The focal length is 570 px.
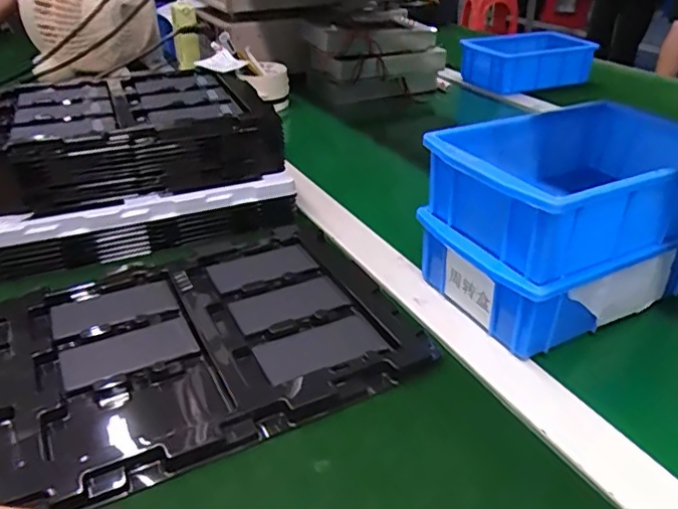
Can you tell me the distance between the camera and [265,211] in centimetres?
56.0

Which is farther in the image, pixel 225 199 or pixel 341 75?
pixel 341 75

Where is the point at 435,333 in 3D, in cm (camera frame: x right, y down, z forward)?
(7.2, 5.9, 42.5)

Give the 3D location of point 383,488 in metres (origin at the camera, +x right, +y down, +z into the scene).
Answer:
(0.025, 0.131, 0.320)

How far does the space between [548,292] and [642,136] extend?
0.212 metres

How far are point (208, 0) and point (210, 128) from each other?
0.617 m

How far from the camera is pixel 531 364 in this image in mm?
402

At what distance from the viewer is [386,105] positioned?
934 mm

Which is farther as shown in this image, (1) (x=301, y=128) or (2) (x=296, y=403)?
(1) (x=301, y=128)

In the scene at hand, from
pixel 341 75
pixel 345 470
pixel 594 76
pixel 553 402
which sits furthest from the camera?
pixel 594 76

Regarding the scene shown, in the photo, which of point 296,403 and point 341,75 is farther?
point 341,75

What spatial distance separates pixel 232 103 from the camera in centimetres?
61.1

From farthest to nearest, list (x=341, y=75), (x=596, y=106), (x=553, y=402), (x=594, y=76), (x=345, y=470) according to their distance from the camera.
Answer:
(x=594, y=76) → (x=341, y=75) → (x=596, y=106) → (x=553, y=402) → (x=345, y=470)

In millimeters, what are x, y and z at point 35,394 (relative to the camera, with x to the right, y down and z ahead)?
(-192, 89, 366)

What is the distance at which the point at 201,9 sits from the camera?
1.044 meters

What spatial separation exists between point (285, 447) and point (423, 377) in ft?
0.345

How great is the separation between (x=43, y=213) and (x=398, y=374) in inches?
13.14

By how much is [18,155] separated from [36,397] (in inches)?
9.04

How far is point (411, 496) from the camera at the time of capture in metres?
0.311

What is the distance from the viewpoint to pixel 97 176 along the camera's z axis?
20.22 inches

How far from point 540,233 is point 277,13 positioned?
30.09 inches

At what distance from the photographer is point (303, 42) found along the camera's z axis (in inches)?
38.38

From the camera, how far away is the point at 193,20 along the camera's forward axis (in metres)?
1.035
